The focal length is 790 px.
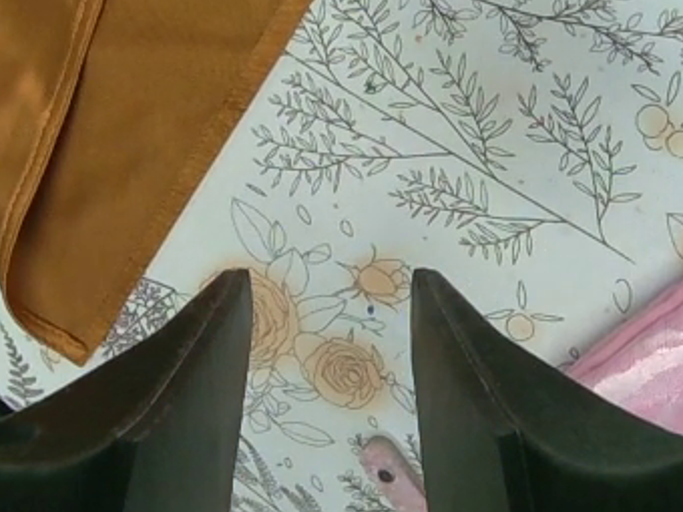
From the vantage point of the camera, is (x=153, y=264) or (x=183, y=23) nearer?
(x=183, y=23)

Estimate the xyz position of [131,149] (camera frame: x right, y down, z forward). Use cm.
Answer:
(-7.4, -3.8, 27.7)

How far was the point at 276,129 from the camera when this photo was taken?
10.32 inches

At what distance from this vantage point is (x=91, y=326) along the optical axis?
31.0cm

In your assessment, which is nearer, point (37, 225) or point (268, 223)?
point (268, 223)

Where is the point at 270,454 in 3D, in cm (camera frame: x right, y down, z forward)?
(-2.7, 7.5, 30.6)

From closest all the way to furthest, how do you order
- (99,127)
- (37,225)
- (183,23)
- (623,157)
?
1. (623,157)
2. (183,23)
3. (99,127)
4. (37,225)

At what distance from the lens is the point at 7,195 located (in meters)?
0.30

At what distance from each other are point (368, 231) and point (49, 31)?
0.438ft

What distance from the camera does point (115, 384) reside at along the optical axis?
9.1 cm

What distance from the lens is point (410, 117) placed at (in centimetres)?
24.7

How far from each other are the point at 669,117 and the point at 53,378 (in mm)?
254

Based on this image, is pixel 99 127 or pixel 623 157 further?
pixel 99 127

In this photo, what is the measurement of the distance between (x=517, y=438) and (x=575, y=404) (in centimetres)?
1.5

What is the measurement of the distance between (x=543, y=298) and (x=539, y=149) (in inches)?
1.88

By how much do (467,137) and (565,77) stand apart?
1.36 inches

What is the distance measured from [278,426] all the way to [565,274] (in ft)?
0.40

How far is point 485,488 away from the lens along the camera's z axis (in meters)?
0.08

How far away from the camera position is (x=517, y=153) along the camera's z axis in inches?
9.46

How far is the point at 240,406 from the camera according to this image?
136 millimetres

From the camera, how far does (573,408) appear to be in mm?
84

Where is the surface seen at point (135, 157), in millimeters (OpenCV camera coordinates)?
(-73, -35, 277)

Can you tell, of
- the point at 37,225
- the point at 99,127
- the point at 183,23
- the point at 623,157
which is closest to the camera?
the point at 623,157
